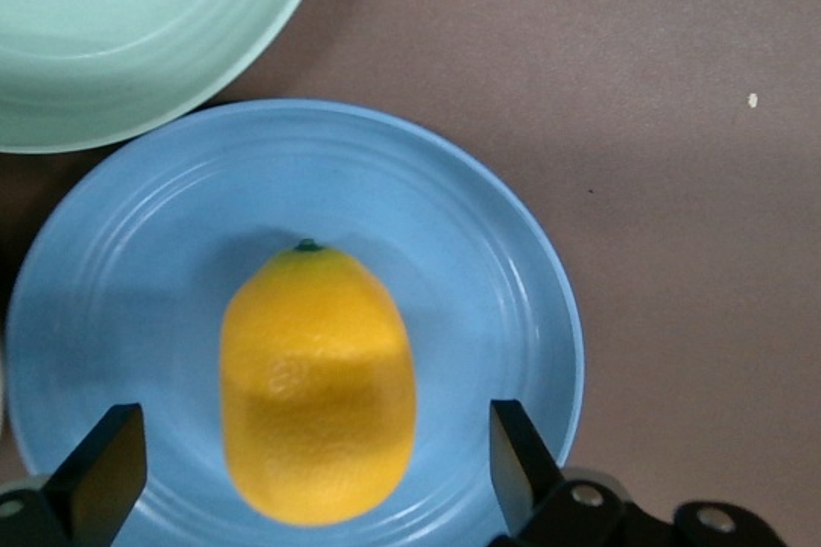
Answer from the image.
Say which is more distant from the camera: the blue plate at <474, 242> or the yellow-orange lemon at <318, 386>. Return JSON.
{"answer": "blue plate"}
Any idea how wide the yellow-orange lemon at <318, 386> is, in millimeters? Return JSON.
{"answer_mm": 57}
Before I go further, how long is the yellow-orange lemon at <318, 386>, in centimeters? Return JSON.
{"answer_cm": 8.0}
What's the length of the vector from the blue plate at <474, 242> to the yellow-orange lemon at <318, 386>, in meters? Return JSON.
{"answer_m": 0.076}
